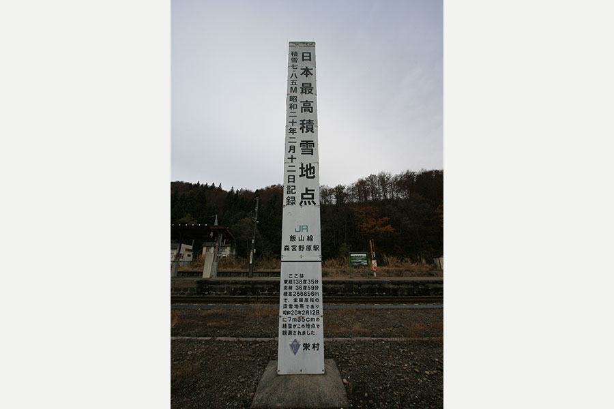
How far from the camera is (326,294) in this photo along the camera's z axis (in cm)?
1055

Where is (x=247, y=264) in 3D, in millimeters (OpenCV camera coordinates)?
(-5416, 5416, 21188)

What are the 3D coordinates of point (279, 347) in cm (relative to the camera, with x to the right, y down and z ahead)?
(-36, 185, 303)

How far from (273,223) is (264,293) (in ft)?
77.6

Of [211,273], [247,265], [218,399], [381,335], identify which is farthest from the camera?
[247,265]

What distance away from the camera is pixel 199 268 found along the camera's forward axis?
746 inches

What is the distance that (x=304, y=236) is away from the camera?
3.27m

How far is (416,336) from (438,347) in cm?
56

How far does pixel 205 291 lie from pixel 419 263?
17.2 meters

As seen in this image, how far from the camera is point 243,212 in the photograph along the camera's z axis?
39625mm

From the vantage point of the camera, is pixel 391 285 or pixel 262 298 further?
pixel 391 285

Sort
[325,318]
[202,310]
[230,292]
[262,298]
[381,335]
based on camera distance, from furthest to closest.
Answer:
1. [230,292]
2. [262,298]
3. [202,310]
4. [325,318]
5. [381,335]

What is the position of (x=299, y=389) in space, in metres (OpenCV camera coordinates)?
(-0.09, 2.12, 2.68)

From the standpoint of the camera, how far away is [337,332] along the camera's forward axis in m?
4.76

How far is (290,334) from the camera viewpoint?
120 inches

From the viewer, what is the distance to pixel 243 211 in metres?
40.2

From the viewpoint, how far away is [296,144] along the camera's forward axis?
3.59m

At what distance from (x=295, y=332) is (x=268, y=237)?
29945 millimetres

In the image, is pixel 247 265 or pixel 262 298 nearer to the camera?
pixel 262 298

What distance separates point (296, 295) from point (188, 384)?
1.67 meters

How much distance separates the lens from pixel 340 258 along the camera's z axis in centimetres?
2455

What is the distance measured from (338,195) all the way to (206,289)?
3015 cm

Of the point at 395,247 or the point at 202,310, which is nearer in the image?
the point at 202,310
